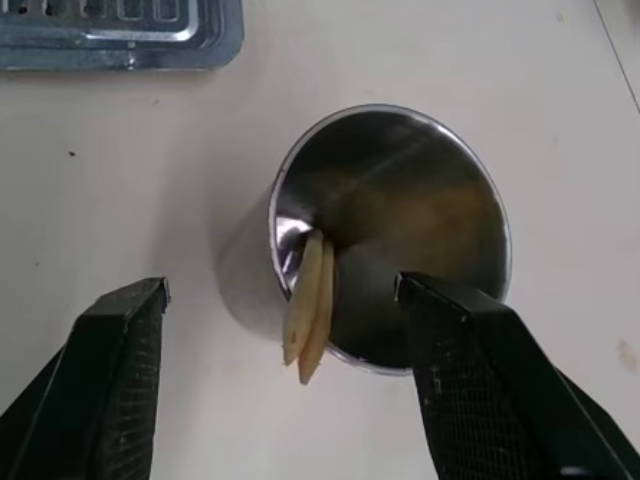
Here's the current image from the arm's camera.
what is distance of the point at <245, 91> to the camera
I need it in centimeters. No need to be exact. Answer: 22 centimeters
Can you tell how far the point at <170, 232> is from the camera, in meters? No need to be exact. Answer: 0.20 meters
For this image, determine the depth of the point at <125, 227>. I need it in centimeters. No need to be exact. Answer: 20 centimeters
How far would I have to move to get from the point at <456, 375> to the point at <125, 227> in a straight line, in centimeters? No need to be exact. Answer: 15 centimeters
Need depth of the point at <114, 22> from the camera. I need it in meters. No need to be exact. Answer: 0.20 meters
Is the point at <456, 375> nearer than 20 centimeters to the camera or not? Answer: yes
